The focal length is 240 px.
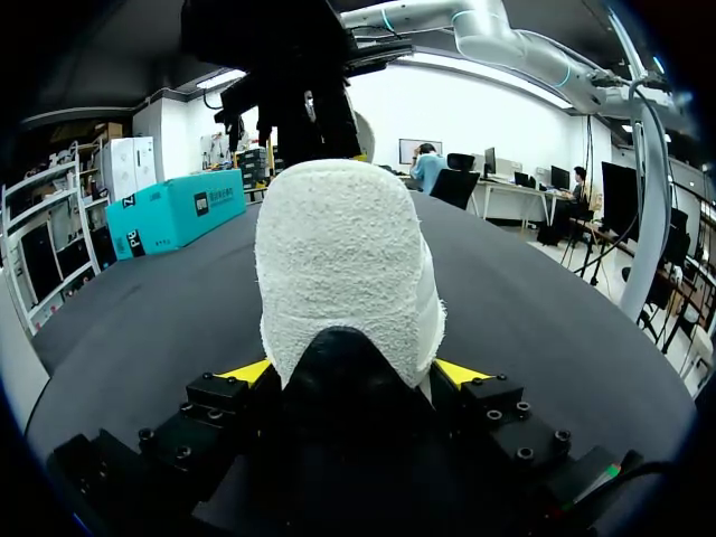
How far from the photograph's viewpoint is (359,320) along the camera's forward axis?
74mm

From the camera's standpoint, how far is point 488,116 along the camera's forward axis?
2.594m

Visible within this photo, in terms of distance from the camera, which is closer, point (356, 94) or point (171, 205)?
point (171, 205)

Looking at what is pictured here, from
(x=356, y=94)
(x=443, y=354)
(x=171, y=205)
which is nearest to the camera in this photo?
(x=443, y=354)

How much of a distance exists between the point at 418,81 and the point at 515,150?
1.879m

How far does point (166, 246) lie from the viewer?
399 mm

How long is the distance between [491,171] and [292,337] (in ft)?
11.220

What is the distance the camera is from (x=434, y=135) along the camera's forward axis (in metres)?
2.772

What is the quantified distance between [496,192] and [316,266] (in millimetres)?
3923

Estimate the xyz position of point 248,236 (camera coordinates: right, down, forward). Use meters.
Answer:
(-0.214, -0.075, 0.434)

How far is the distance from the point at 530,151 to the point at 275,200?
4532mm

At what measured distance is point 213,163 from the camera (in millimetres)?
2856

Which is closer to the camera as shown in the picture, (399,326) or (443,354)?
(399,326)

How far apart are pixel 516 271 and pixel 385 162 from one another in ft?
10.134

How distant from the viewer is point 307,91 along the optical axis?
0.106 meters

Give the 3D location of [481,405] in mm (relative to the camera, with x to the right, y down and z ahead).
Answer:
(39, 41, 58)

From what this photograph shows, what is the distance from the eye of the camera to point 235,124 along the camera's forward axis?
2011mm

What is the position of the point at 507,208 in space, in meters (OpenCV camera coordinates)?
(2.480, -1.078, 3.198)

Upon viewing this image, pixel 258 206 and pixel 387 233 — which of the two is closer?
pixel 387 233

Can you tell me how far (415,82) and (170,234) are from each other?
11.606ft

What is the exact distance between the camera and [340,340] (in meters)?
0.072

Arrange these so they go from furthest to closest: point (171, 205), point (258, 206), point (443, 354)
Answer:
point (258, 206)
point (171, 205)
point (443, 354)

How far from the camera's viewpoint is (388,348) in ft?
0.249
